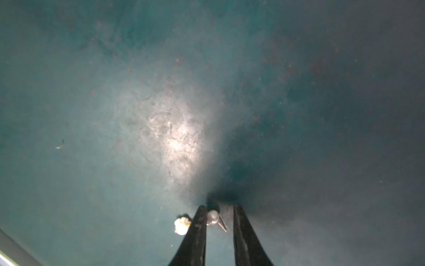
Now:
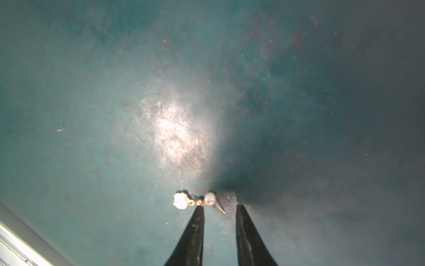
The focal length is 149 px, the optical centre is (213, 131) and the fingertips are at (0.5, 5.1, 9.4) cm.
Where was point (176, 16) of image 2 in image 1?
[191, 35]
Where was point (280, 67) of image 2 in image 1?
[298, 92]
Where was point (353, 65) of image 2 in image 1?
[372, 94]
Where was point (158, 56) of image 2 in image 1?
[170, 74]
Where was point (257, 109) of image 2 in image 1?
[272, 133]
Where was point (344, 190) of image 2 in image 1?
[356, 215]
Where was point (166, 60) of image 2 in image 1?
[178, 79]
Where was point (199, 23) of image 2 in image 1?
[216, 43]
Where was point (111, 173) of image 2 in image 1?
[114, 193]
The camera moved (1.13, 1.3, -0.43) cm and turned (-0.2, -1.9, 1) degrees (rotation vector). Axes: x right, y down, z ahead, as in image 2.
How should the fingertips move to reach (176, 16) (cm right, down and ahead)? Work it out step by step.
Match in image 1: (191, 35)
Lens distortion: small, but non-square pixels can throw off triangulation
Estimated depth ≈ 8.8 cm
Right of the camera ≈ -2.2 cm
Down from the camera ≈ -6.4 cm
Offset = (right, down, depth) - fingertips = (-2.2, -6.4, 8.8) - (0.5, 5.1, 9.4) = (-2.7, -11.5, -0.6) cm
If I closed now, would that point be between the fingertips? no
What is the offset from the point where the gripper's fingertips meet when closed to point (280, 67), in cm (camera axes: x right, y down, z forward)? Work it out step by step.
Match in image 1: (298, 92)
Lens distortion: small
Corrected for the turn = (298, 92) rotated by (0.2, 1.9, -1) degrees = (304, 89)
Disparity in x = 304 - 280 = 24 px
Pixels from centre = 304 - 213 = 91 px
Depth = (focal length · move right - pixels from centre · move ahead) / disparity = (149 · 1.13 - 91 · (-0.43)) / 24 = (168.37 - (-39.13)) / 24 = 207.5 / 24 = 8.6 cm
Right of the camera ≈ 3.9 cm
Down from the camera ≈ -3.4 cm
Offset = (right, down, depth) - fingertips = (3.9, -3.4, 8.6) - (0.5, 5.1, 9.4) = (3.4, -8.5, -0.8) cm
If I closed now, would that point be between the fingertips? no
